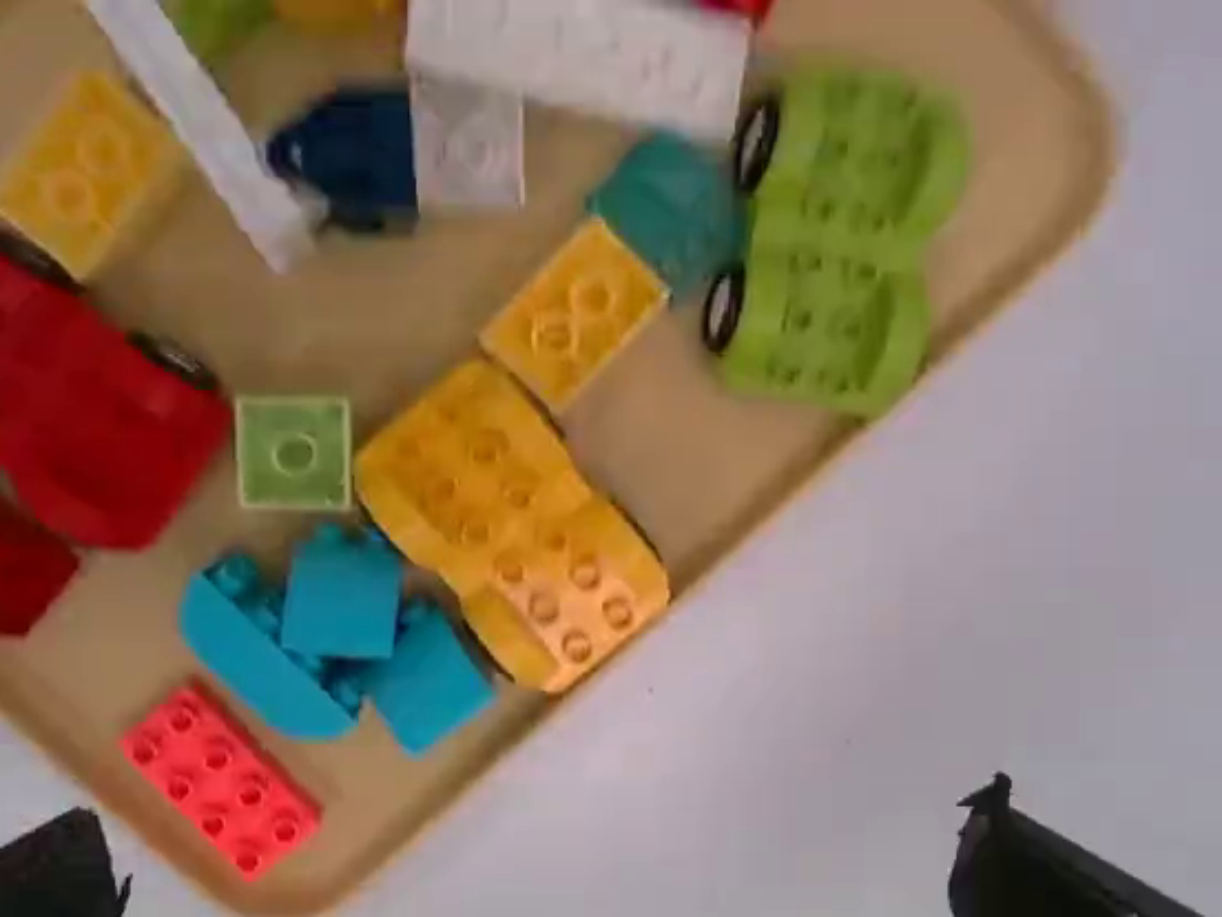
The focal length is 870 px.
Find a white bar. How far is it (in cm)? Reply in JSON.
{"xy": [578, 58], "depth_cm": 23.8}
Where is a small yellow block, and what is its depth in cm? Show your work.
Position in the image: (574, 311)
Opposite edges: (516, 375), (635, 256)
Size in pixels = √((635 - 516)² + (375 - 256)²) = 168 px
Actual size ≈ 4.8 cm
Depth = focal length · actual size / size in pixels = 870 · 4.8 / 168 = 24.9 cm
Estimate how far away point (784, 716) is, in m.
0.300
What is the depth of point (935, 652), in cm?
30.0
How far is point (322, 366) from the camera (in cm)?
26.9
